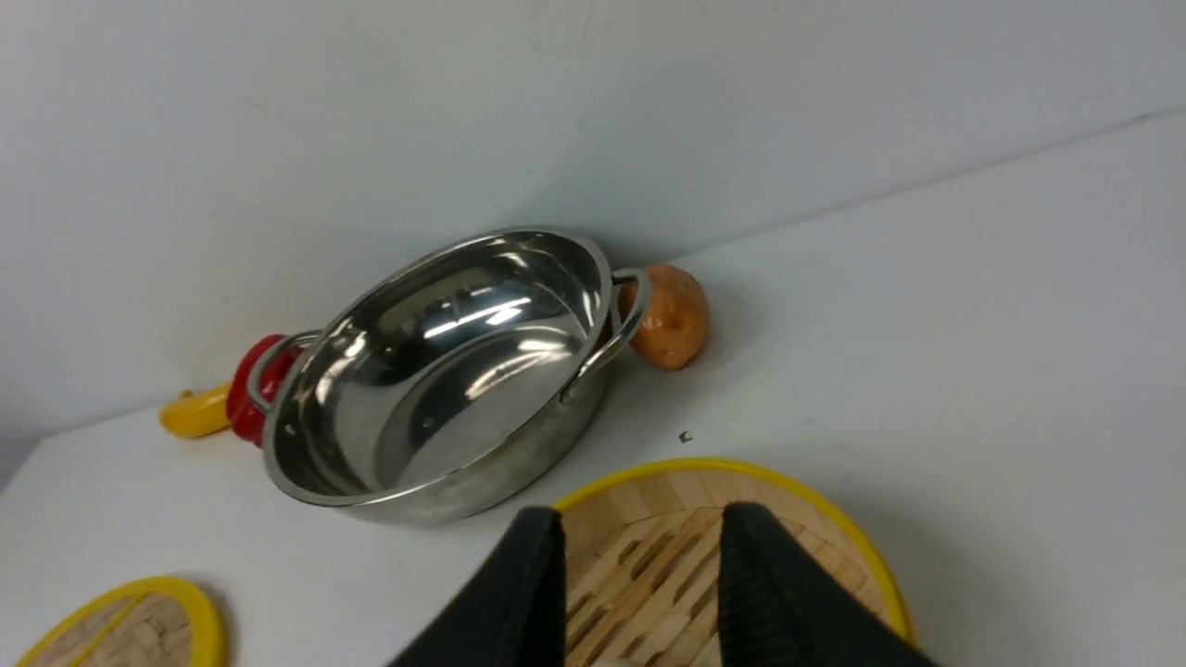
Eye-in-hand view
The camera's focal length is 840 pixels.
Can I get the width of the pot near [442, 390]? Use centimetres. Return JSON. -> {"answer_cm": 27.3}
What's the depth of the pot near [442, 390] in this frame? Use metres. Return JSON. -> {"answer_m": 0.714}
